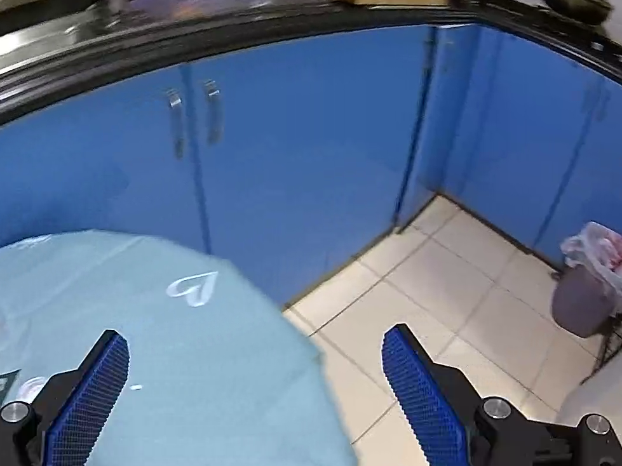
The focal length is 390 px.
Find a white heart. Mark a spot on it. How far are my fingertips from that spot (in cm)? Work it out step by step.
Where the fingertips would meet: at (258, 335), depth ~ 12.9 cm
White heart: at (197, 287), depth ~ 38.3 cm
Forward = object depth - fingertip depth = 38.3 - 12.9 = 25.4 cm
Right of the fingertips ~ -5.9 cm
Down from the fingertips ~ 2.3 cm
Straight-line distance = sqrt(forward**2 + right**2 + down**2) = sqrt(25.4**2 + (-5.9)**2 + 2.3**2) = 26.2 cm
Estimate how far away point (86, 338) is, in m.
0.331
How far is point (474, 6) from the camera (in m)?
1.157
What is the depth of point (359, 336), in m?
0.997
